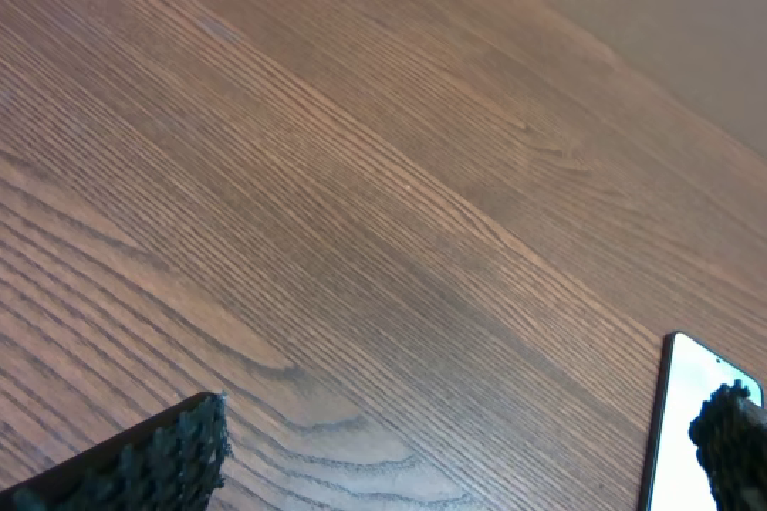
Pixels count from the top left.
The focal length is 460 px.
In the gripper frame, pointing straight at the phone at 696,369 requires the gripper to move down.
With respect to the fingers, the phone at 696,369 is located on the right.
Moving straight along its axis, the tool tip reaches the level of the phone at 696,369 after 17.3 cm.
